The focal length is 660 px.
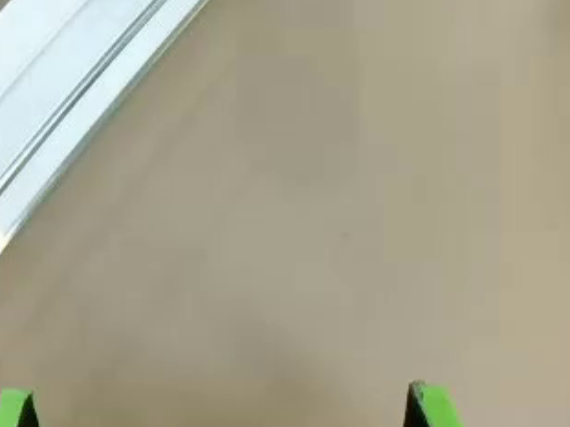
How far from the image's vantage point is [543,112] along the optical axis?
1.026ft

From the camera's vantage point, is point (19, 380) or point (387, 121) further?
point (387, 121)

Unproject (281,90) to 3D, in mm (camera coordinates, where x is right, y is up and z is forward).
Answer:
(-1, 52, 281)

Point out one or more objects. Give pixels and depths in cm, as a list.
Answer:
- white plastic three-lane can rack [15, 8]: 25.4 cm

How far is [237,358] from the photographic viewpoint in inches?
10.15

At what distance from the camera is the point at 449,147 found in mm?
296

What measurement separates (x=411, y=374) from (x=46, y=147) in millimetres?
176

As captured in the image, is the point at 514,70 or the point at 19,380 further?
the point at 514,70

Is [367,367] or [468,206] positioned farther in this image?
[468,206]

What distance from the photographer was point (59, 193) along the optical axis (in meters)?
0.252

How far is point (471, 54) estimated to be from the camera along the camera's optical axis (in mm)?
308

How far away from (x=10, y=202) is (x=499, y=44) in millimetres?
238

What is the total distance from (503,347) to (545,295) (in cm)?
3.3

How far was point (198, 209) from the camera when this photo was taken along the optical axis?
0.264 meters

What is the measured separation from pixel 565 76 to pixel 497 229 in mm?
95

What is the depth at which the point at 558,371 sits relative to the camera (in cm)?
29.2

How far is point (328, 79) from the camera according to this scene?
0.942 ft

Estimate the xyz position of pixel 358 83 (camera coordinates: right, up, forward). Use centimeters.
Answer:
(3.3, 5.7, 29.0)
